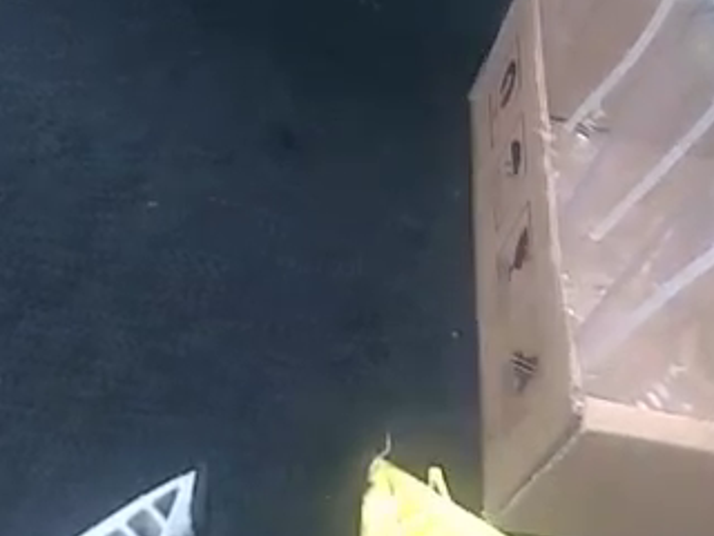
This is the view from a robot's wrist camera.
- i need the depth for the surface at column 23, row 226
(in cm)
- 24.9 centimeters.
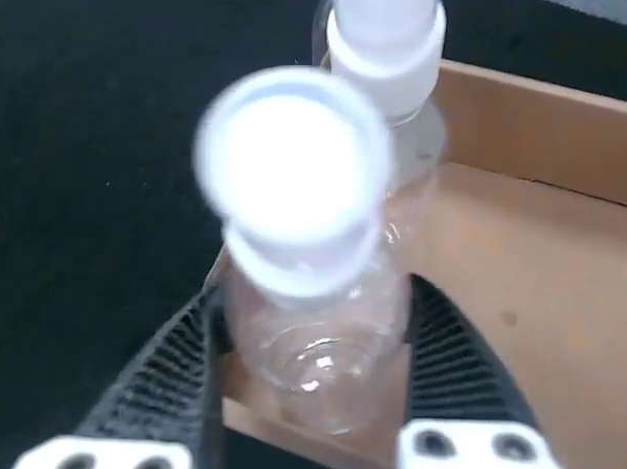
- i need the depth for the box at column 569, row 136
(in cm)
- 19.5 centimeters.
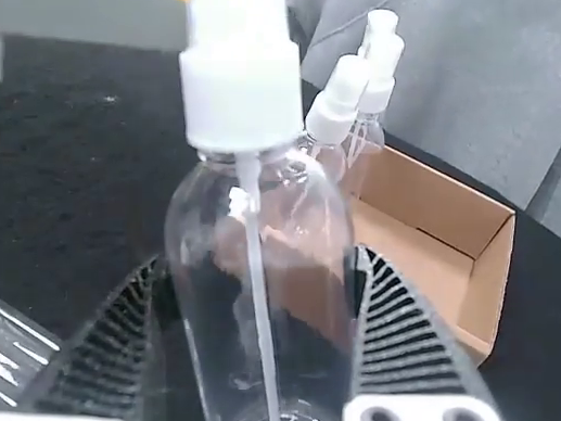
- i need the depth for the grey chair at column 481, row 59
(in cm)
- 62.6 centimeters.
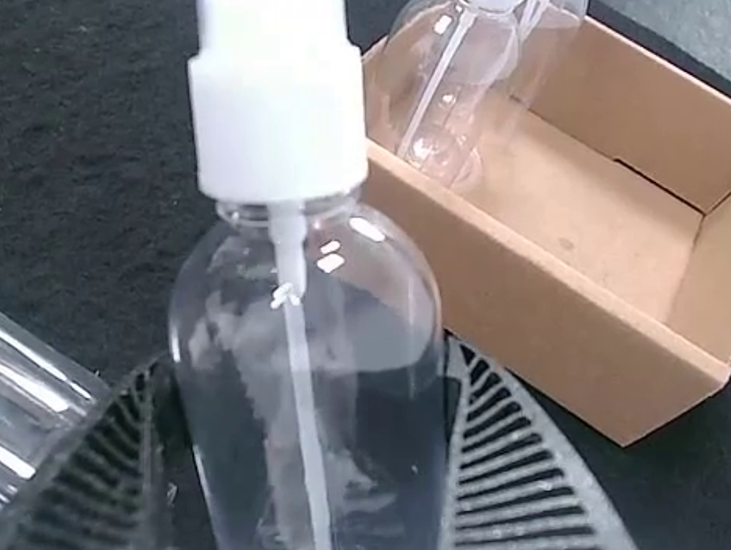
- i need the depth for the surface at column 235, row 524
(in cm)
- 12.3 centimeters.
